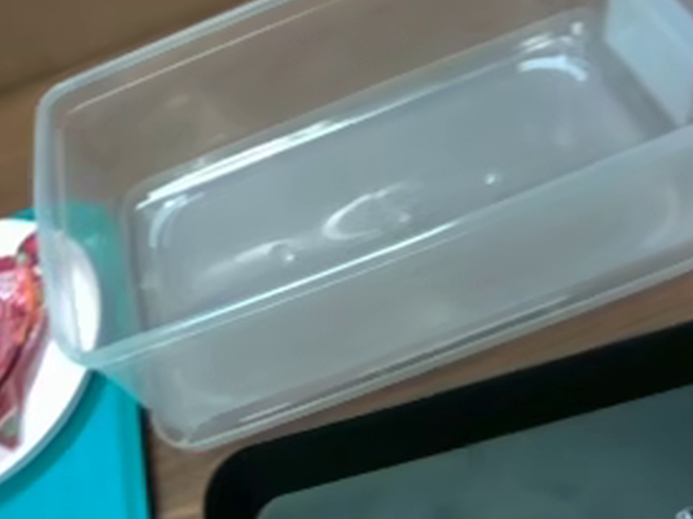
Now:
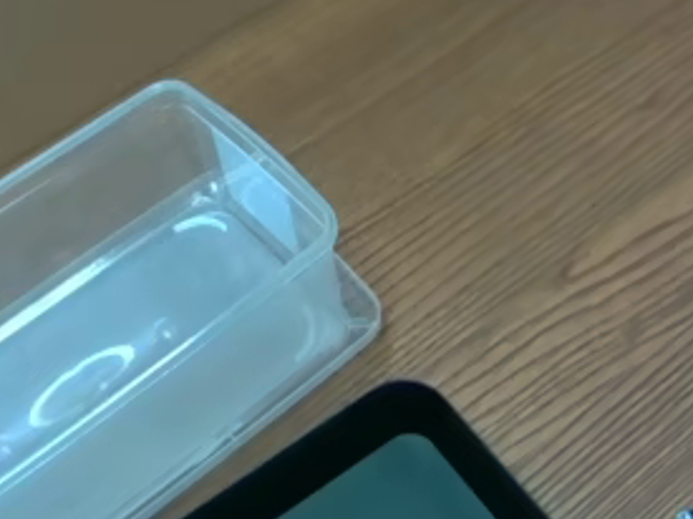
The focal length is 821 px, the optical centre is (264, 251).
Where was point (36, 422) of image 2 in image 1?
[329, 234]
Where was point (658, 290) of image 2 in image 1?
out of view
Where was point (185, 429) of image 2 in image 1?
[499, 285]
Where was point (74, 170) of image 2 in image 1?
out of view
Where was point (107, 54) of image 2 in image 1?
out of view
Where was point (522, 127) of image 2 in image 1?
out of view
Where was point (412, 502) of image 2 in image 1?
out of view
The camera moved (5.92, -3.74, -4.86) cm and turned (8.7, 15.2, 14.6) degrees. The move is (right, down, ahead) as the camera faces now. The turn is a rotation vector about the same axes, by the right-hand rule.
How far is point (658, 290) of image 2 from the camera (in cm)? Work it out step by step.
Same point in image 1: out of view, so can't triangulate
Estimated depth ≈ 46.3 cm
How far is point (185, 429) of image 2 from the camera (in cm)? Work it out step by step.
Same point in image 1: (499, 285)
Lens distortion: small
With the camera's turn undone = (499, 285) rotated by (-8.7, -15.2, -14.6) degrees = (295, 375)
Disparity in x = 295 - 185 = 110 px
Pixels from centre = 295 - 264 = 31 px
Depth = (focal length × move right - pixels from centre × move ahead) / disparity = (821 × 5.92 - 31 × (-4.86)) / 110 = (4860.32 - (-150.66)) / 110 = 5010.98 / 110 = 45.6 cm
